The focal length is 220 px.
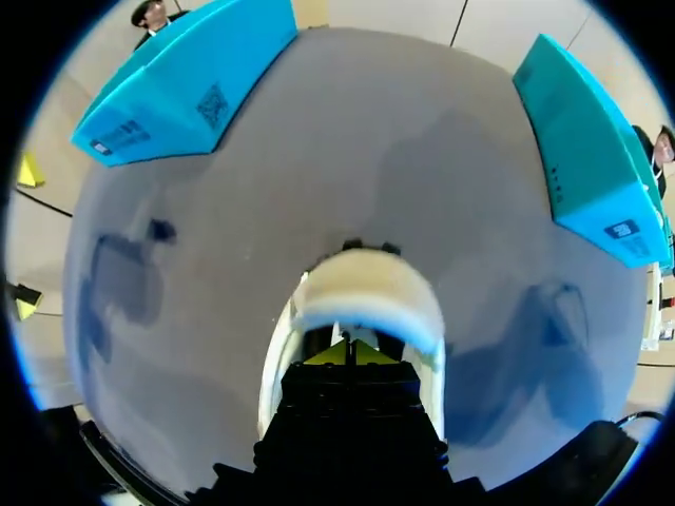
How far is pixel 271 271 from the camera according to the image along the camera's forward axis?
177 mm

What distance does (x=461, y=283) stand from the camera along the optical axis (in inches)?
6.87

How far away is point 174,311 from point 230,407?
0.112 metres

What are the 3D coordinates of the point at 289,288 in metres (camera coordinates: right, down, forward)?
(-0.051, 0.024, 0.175)

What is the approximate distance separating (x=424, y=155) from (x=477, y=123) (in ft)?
0.337

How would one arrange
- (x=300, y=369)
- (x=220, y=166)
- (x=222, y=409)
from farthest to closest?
1. (x=220, y=166)
2. (x=222, y=409)
3. (x=300, y=369)

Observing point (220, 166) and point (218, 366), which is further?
point (220, 166)

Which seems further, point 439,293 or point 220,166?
point 220,166

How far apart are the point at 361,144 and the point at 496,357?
9.55 inches

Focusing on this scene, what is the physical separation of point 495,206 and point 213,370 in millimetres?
320

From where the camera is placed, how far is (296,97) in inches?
8.13

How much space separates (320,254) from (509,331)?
0.634 ft

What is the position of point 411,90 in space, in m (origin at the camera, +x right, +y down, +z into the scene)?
(0.073, -0.208, 0.208)

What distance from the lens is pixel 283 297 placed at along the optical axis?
17.4cm

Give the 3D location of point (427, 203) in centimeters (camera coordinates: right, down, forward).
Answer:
(6.7, -4.9, 18.5)

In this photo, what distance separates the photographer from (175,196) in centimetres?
19.0

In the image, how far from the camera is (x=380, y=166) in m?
0.190

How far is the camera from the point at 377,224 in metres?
0.182

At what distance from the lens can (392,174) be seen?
18.9 cm

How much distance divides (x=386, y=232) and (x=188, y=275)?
0.195 m

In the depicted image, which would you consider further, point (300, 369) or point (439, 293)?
point (439, 293)

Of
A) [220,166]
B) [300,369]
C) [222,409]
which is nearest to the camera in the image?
[300,369]

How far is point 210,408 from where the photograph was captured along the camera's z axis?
0.156 m
